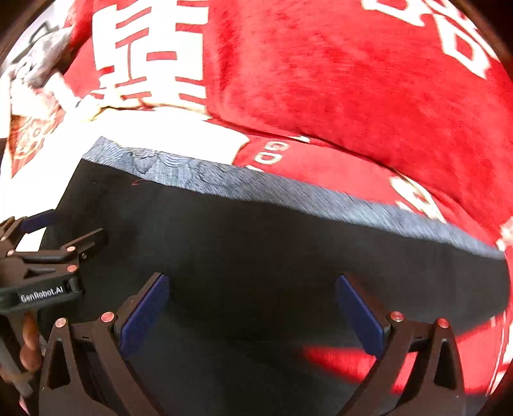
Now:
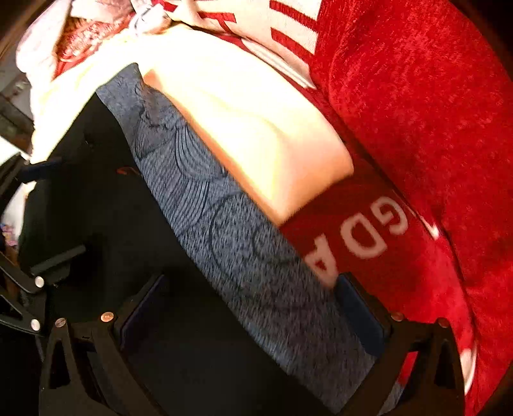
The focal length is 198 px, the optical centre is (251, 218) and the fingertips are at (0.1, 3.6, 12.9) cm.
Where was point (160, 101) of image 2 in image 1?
[135, 149]
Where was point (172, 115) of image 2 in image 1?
[150, 151]
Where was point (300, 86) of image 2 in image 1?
[203, 119]
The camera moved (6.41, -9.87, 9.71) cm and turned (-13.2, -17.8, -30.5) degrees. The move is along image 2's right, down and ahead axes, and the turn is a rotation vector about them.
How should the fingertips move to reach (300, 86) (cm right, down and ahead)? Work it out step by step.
In image 1: (203, 119)
Lens distortion: too large to triangulate
Depth ≈ 14.1 cm
Right of the camera ≈ 4.2 cm
Down from the camera ≈ -11.6 cm
Offset = (right, down, depth) − fingertips = (4.2, -11.6, 14.1) − (0.1, 3.6, 12.9) = (4.1, -15.2, 1.2) cm
Between the fingers? no
